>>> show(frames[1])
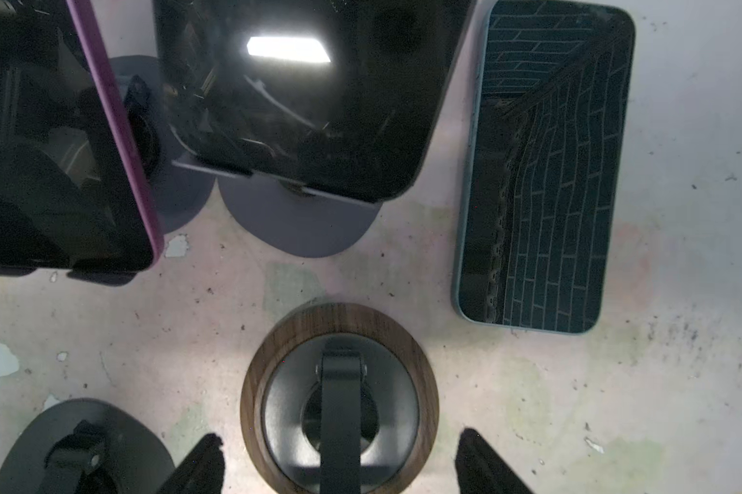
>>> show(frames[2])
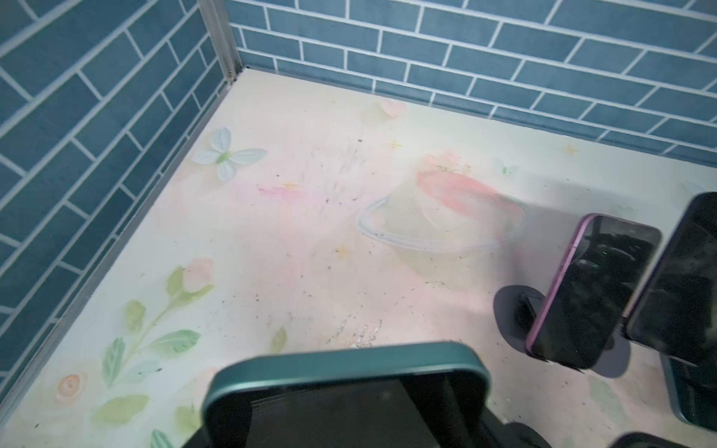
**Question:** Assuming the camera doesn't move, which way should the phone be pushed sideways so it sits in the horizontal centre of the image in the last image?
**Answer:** Left

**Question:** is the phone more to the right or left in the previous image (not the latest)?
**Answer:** Right

